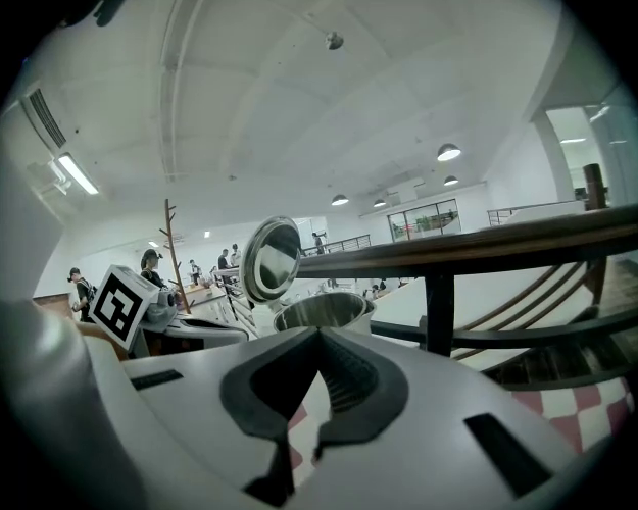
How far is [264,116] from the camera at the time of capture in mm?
2143

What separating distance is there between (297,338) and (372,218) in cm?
700.3

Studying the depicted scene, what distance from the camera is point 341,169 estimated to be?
4264 mm

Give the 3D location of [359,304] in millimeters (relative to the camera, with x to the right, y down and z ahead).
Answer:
(57, 70, 206)

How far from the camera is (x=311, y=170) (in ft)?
13.577

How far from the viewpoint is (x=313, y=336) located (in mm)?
96

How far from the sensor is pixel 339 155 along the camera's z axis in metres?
3.625

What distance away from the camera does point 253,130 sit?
2.357 metres

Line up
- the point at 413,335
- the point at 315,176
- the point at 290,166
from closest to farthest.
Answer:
the point at 413,335, the point at 290,166, the point at 315,176

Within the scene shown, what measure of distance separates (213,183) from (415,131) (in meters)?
4.987

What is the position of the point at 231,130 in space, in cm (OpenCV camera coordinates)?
(-165.0, -232.8, 217.7)

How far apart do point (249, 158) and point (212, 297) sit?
10.227 ft

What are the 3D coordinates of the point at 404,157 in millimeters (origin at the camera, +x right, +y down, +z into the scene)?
(2455, -2808, 3639)

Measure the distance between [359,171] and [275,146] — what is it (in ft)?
8.900

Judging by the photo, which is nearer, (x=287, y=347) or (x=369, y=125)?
(x=287, y=347)

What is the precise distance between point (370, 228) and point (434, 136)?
14.106 feet

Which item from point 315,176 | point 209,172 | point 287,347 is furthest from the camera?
point 315,176

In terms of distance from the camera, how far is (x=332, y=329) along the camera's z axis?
99 millimetres

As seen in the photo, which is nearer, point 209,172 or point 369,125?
point 369,125

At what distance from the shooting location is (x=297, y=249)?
0.253 metres

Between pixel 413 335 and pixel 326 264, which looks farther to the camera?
pixel 326 264

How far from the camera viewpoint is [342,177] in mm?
4701

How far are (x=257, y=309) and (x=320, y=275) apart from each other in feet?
0.968
